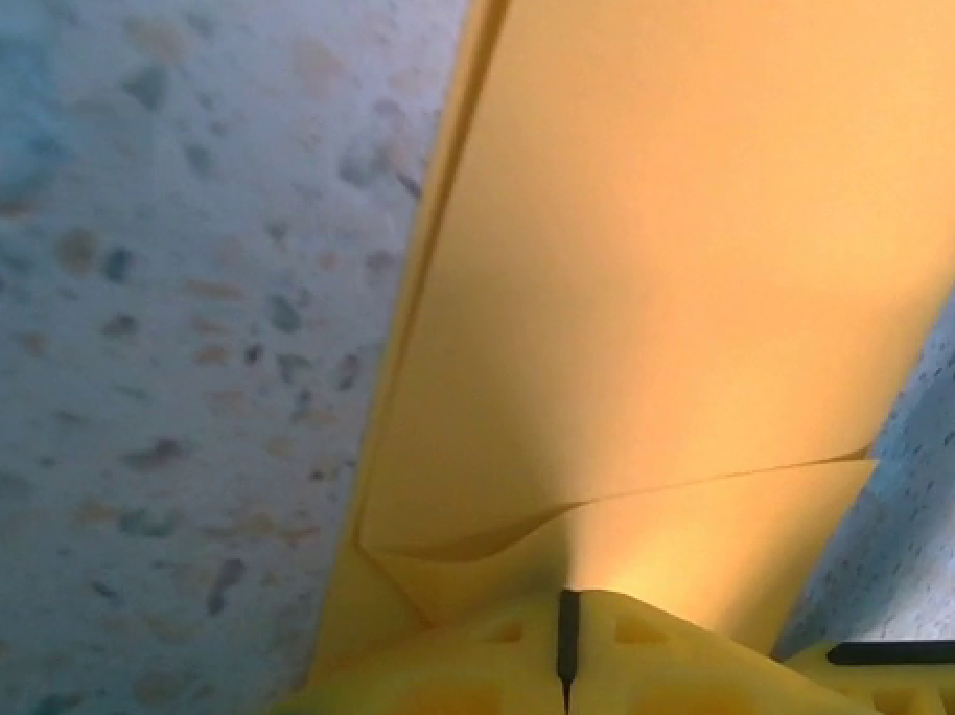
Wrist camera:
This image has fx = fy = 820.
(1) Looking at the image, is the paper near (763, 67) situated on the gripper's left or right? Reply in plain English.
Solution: Relative to my fingers, the paper near (763, 67) is on my right.
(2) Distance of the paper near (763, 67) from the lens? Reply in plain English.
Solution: Seen from the camera, the paper near (763, 67) lies at a depth of 7.7 cm.
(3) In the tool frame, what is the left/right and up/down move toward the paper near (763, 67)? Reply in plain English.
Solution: To center the paper near (763, 67) on the tool axis, the gripper moves 1.8 cm to the right and 6.0 cm up.
